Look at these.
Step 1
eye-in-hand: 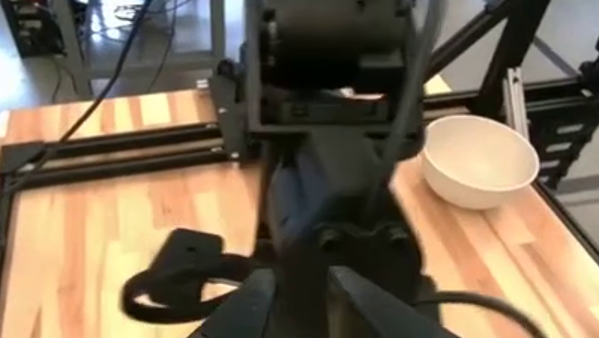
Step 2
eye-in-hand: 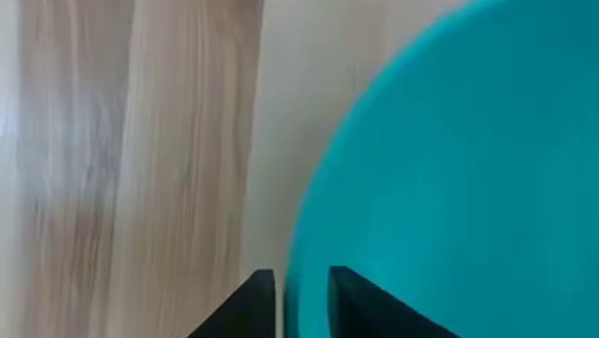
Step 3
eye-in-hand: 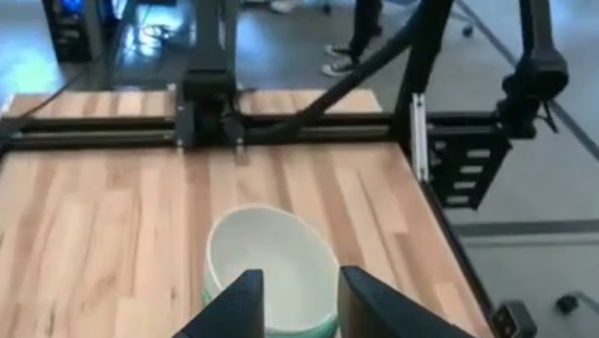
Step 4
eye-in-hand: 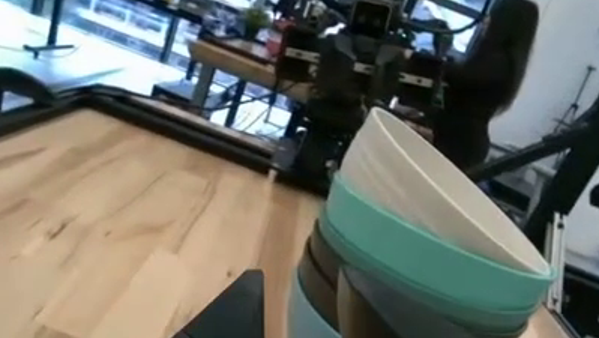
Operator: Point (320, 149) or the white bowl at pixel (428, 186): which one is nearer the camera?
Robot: the white bowl at pixel (428, 186)
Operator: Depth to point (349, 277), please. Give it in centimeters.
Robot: 9.9 centimetres
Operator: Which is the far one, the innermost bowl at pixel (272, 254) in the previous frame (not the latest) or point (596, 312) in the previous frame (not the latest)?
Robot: point (596, 312) in the previous frame (not the latest)
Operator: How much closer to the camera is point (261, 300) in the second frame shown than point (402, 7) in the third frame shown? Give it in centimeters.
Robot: 354.0 centimetres
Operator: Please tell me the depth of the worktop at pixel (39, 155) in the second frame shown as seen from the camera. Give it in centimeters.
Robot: 15.5 centimetres
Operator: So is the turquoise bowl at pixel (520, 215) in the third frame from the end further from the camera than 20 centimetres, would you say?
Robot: no
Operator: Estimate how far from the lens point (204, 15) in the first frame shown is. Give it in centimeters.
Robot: 248.4 centimetres
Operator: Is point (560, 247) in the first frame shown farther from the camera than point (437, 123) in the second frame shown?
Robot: yes
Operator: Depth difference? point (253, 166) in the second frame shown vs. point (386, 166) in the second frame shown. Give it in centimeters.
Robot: 4.6 centimetres
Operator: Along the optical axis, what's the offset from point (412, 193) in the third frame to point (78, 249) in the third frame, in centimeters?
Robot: -17.9 centimetres
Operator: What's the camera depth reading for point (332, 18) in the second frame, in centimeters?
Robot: 17.8 centimetres
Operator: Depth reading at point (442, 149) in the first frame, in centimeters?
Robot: 71.3 centimetres
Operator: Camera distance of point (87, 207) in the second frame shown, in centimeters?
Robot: 15.9 centimetres
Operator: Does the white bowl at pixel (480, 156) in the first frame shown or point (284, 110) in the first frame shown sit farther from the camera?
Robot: the white bowl at pixel (480, 156) in the first frame shown
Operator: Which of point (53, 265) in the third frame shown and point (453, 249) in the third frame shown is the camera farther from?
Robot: point (453, 249) in the third frame shown
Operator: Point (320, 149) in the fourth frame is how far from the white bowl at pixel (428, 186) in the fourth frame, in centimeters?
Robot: 49.9 centimetres
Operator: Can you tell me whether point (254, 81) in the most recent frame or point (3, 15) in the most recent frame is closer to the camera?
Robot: point (254, 81) in the most recent frame
